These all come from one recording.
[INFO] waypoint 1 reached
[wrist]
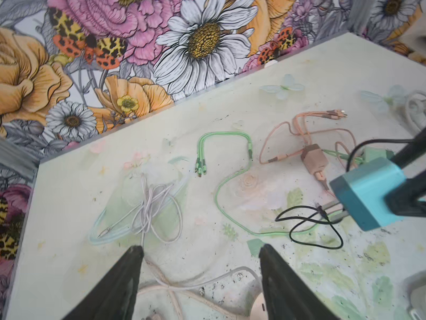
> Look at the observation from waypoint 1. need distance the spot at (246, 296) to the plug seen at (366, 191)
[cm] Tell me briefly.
approx 24.8 cm
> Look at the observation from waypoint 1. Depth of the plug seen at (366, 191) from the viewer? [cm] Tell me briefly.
The depth is 14.9 cm.
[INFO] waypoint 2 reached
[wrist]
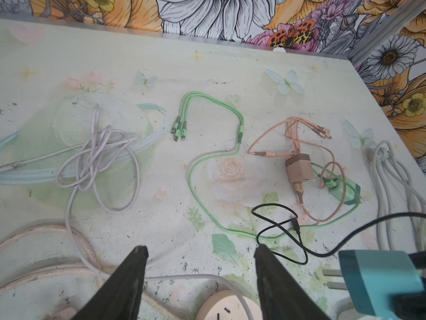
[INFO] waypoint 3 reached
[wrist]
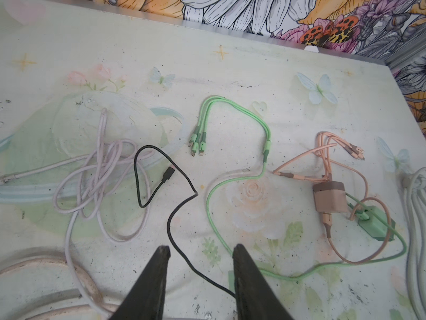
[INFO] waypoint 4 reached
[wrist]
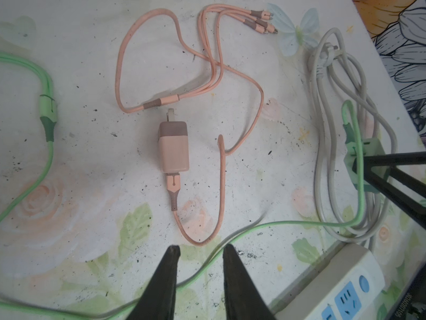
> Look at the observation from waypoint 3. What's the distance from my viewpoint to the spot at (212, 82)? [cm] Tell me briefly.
It's roughly 34.0 cm from the lens.
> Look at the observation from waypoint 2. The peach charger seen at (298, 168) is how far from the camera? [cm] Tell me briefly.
Estimated at 34.9 cm.
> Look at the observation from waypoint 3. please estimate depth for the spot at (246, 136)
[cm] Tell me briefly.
Close to 33.0 cm.
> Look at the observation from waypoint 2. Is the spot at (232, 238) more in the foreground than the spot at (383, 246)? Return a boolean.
True
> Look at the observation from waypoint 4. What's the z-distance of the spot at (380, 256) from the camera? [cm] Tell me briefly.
About 30.4 cm from the camera.
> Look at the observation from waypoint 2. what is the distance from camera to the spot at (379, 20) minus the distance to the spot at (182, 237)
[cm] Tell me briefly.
It's 32.9 cm deeper.
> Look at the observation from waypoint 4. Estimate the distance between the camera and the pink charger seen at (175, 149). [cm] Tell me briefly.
Maybe 16.7 cm.
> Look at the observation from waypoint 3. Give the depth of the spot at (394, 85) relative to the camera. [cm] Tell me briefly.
The camera is 56.8 cm from the spot at (394, 85).
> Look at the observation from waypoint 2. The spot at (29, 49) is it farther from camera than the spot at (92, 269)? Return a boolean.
True
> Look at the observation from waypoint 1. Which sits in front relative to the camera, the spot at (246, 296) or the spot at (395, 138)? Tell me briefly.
The spot at (246, 296).
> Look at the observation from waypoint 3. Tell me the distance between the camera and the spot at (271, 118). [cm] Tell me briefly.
Somewhere near 36.5 cm.
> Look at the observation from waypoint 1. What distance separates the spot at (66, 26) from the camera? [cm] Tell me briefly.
Looks like 36.4 cm.
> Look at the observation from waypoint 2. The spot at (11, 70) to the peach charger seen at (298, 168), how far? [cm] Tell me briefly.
That's roughly 52.9 cm.
